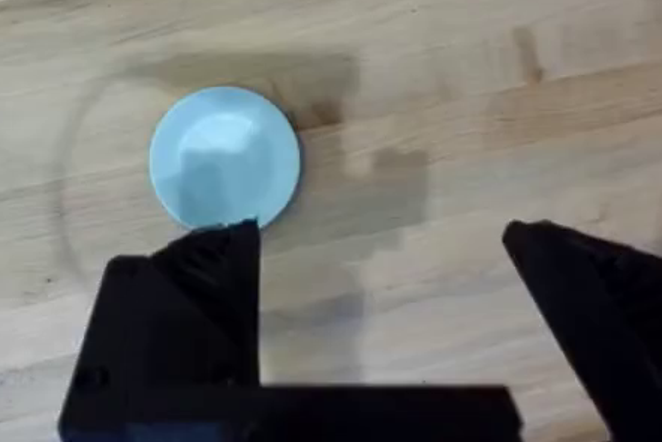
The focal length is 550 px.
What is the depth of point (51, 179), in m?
0.42
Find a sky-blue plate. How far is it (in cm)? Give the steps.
Position in the image: (226, 158)
Edge pixels: (148, 159), (299, 155)
Size in the image = √((299 − 148)² + (159 − 155)²) = 151 px
Actual size ≈ 11.6 cm
Distance = focal length × actual size / size in the image = 550 × 11.6 / 151 = 42.3 cm
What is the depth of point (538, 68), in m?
0.43
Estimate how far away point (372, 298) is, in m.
0.45
